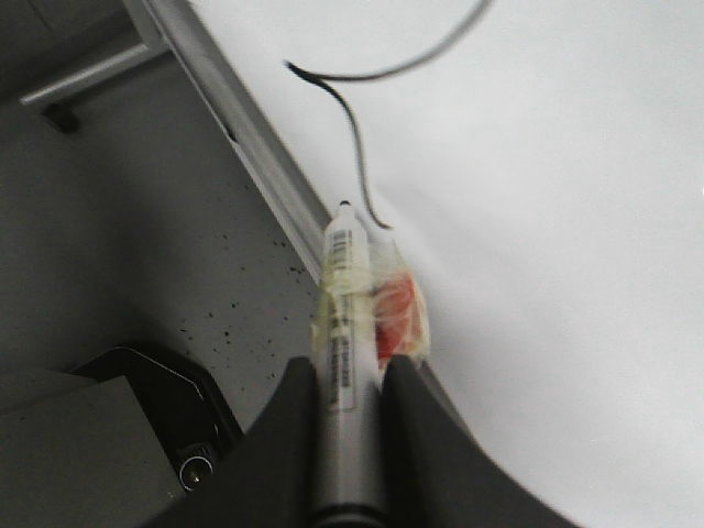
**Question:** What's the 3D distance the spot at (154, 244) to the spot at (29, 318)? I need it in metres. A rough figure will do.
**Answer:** 0.28 m

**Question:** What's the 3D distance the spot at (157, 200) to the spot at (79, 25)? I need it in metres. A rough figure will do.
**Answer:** 0.37 m

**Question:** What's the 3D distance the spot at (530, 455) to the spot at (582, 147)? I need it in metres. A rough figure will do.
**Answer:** 0.11 m

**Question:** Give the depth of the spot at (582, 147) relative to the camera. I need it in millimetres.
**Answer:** 170 mm

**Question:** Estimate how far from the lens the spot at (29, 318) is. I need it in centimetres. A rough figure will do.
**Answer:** 109 cm

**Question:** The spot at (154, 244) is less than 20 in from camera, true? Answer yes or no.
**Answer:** No

